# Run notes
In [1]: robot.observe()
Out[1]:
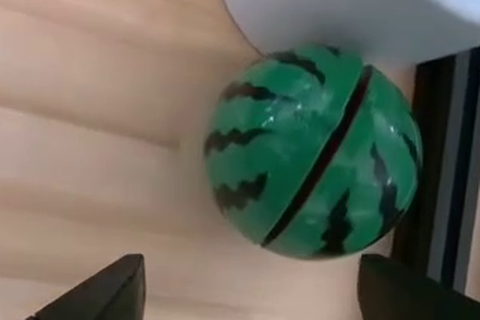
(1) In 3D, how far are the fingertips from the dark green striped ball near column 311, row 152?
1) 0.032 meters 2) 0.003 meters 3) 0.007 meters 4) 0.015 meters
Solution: 1
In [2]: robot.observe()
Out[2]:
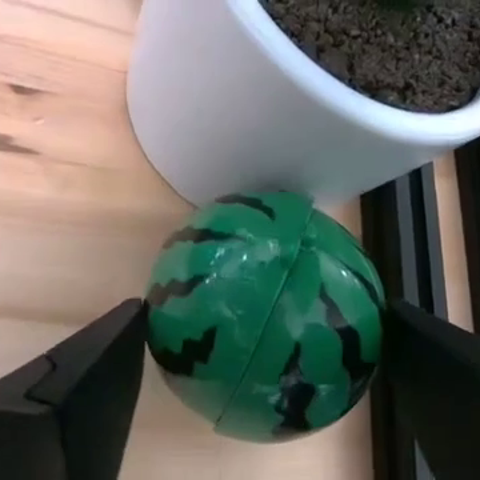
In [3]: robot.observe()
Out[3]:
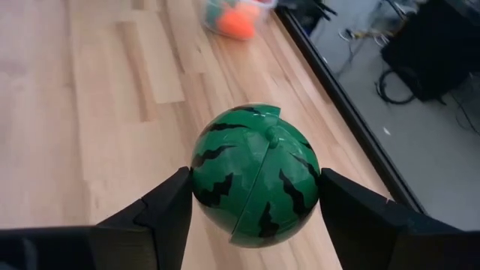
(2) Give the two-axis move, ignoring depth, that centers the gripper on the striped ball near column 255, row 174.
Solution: 0.004 meters to the left; 0.012 meters up.
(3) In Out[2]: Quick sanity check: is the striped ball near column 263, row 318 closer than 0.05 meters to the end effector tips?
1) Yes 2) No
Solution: 1
